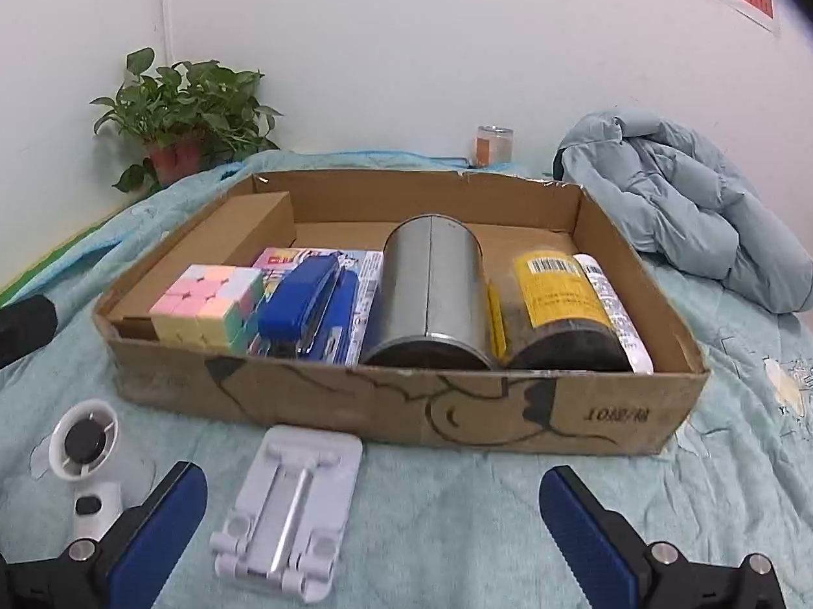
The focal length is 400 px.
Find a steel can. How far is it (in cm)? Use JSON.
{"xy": [434, 295], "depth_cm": 22.4}
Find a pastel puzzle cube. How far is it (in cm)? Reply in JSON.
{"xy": [210, 305], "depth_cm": 21.6}
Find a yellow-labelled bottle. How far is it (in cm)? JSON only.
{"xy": [557, 301], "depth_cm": 21.1}
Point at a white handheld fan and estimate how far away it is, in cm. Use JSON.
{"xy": [87, 450], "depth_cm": 17.8}
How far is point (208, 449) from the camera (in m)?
0.241
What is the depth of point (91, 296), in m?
0.454
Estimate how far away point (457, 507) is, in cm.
20.3
